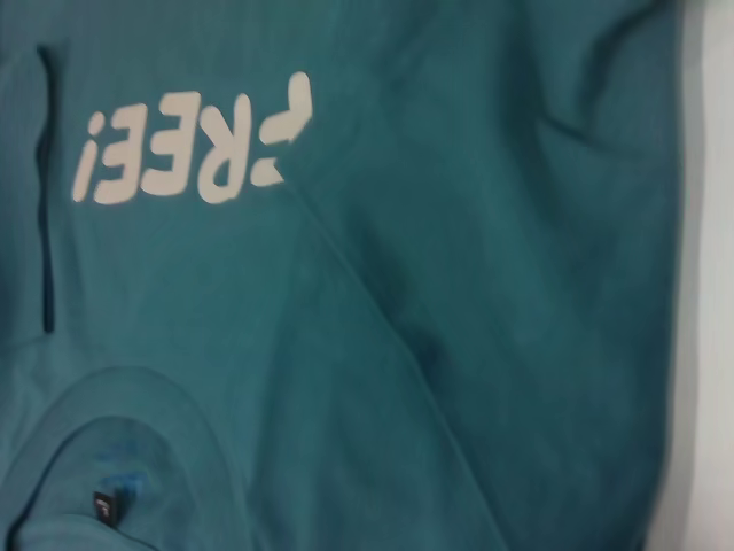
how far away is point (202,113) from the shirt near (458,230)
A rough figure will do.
Around 16 cm.
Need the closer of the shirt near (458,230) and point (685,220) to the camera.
Pretty sure it's point (685,220).
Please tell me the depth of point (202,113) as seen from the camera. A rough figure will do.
It's roughly 34 cm from the lens.
